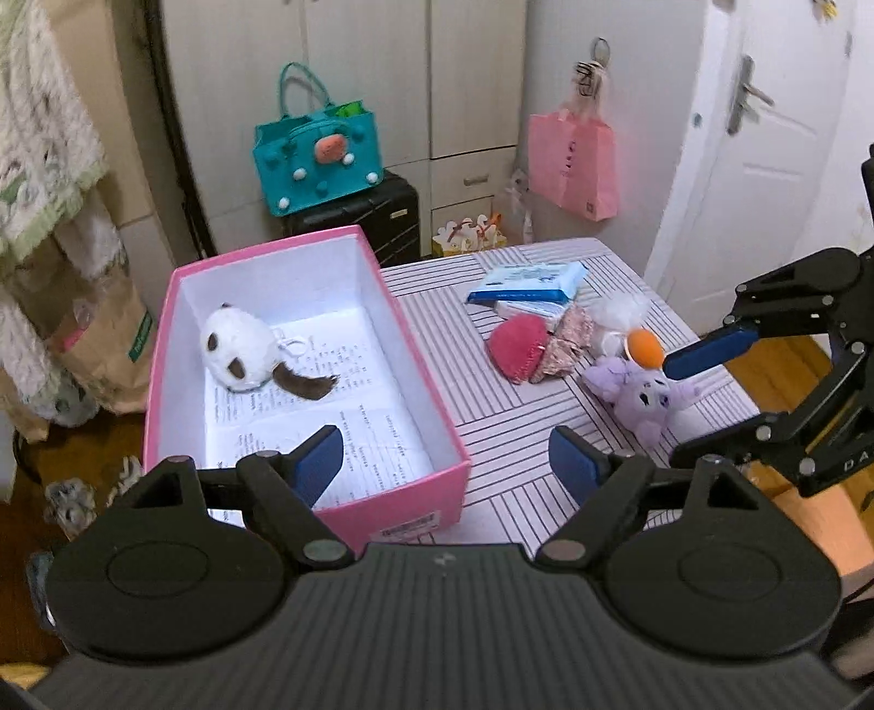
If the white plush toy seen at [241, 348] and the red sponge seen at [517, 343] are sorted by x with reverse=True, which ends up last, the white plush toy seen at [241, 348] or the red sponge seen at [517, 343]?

The white plush toy

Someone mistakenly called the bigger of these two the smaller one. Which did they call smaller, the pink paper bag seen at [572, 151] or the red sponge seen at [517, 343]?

The pink paper bag

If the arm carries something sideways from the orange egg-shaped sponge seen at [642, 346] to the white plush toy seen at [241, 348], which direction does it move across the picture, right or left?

Left

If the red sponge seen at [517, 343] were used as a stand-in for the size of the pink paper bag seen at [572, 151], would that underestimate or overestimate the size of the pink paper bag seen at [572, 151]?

Underestimate

